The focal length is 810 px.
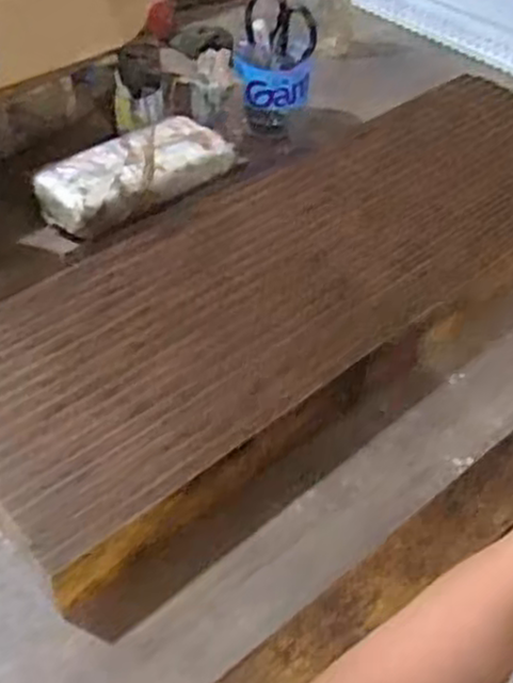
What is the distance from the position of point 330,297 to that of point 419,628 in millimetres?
407

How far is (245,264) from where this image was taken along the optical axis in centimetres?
83.4

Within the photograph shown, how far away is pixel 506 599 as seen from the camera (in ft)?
1.43

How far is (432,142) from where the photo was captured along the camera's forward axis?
3.426 ft

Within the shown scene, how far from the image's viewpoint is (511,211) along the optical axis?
3.049 ft

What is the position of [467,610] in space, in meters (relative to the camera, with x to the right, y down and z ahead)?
(0.118, 0.150, 0.444)

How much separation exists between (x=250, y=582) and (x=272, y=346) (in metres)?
0.22

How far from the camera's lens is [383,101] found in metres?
1.39

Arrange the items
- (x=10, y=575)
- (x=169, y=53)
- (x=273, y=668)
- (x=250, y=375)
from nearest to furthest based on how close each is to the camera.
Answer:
(x=273, y=668) → (x=10, y=575) → (x=250, y=375) → (x=169, y=53)

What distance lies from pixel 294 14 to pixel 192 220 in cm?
37.6

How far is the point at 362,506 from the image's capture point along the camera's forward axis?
0.68m

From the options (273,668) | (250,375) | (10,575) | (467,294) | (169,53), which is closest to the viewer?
(273,668)

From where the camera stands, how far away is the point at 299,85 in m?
1.13

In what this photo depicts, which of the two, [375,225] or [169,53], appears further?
[169,53]

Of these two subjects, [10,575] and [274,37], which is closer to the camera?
[10,575]

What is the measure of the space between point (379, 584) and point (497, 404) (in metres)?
0.26

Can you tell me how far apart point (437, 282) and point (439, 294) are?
0.02m

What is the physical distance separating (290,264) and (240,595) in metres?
0.36

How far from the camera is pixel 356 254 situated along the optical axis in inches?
33.96

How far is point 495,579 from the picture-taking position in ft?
1.44

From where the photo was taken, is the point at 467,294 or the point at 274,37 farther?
the point at 274,37

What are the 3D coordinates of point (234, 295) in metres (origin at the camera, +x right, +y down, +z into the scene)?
(-0.022, -0.045, 0.799)

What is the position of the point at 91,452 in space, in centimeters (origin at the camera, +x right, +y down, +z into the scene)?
(-13.2, 8.9, 64.8)
